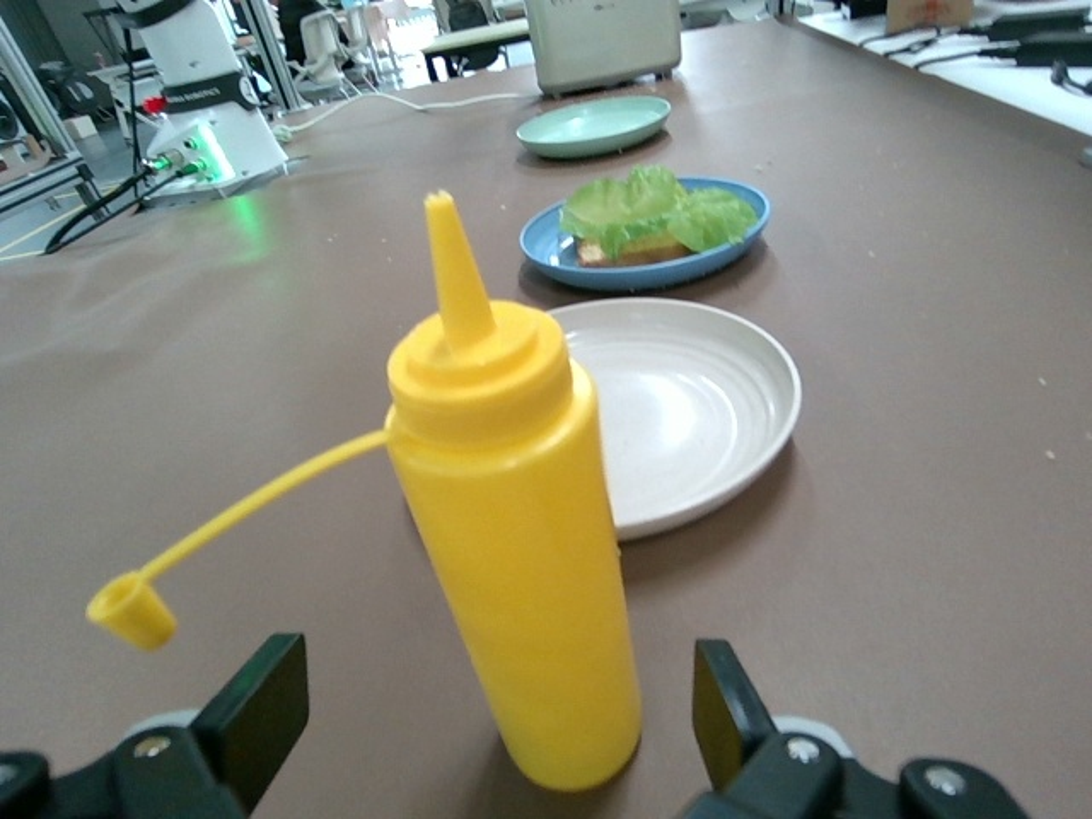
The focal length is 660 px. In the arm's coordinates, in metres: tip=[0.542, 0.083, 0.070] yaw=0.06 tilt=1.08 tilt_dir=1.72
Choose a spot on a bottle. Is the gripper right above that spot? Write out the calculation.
Bottle: pixel (495, 451)
Going straight down, the gripper lands at: (507, 652)
Offset right in the picture ≈ 0.013 m
Offset up in the picture ≈ -0.001 m
Picture right, in the arm's axes = (cos(yaw), sin(yaw)) = (cos(0.06), sin(0.06)) = (0.998, 0.060)
Picture up, in the arm's axes = (-sin(yaw), cos(yaw)) = (-0.060, 0.998)
Move = offset right × picture right + offset up × picture up = 0.013 × (0.998, 0.060) + (-0.001) × (-0.060, 0.998) = (0.013, 0.000) m
Target = tip + move = (0.542, 0.083) + (0.013, 0.000) = (0.555, 0.083) m
Length of the move = √(0.013² + 0.000²) = 0.013 m
Lined up (within 0.02 m)? 0.013 < 0.02, so yes
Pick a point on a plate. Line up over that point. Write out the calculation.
Plate: pixel (700, 388)
Going straight down, the gripper lands at: (507, 652)
Offset right in the picture ≈ 0.085 m
Offset up in the picture ≈ 0.199 m
Picture right, in the arm's axes = (cos(yaw), sin(yaw)) = (cos(0.06), sin(0.06)) = (0.998, 0.060)
Picture up, in the arm's axes = (-sin(yaw), cos(yaw)) = (-0.060, 0.998)
Move = offset right × picture right + offset up × picture up = 0.085 × (0.998, 0.060) + 0.199 × (-0.060, 0.998) = (0.073, 0.204) m
Target = tip + move = (0.542, 0.083) + (0.073, 0.204) = (0.615, 0.287) m
Length of the move = √(0.073² + 0.204²) = 0.217 m
Already lined up (within 0.02 m)? 0.217 ≥ 0.02, so no
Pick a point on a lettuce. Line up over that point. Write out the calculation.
Lettuce: pixel (611, 212)
Going straight down, the gripper lands at: (507, 652)
Offset right in the picture ≈ 0.061 m
Offset up in the picture ≈ 0.418 m
Picture right, in the arm's axes = (cos(yaw), sin(yaw)) = (cos(0.06), sin(0.06)) = (0.998, 0.060)
Picture up, in the arm's axes = (-sin(yaw), cos(yaw)) = (-0.060, 0.998)
Move = offset right × picture right + offset up × picture up = 0.061 × (0.998, 0.060) + 0.418 × (-0.060, 0.998) = (0.036, 0.421) m
Target = tip + move = (0.542, 0.083) + (0.036, 0.421) = (0.578, 0.504) m
Length of the move = √(0.036² + 0.421²) = 0.423 m
Already lined up (within 0.02 m)? 0.423 ≥ 0.02, so no
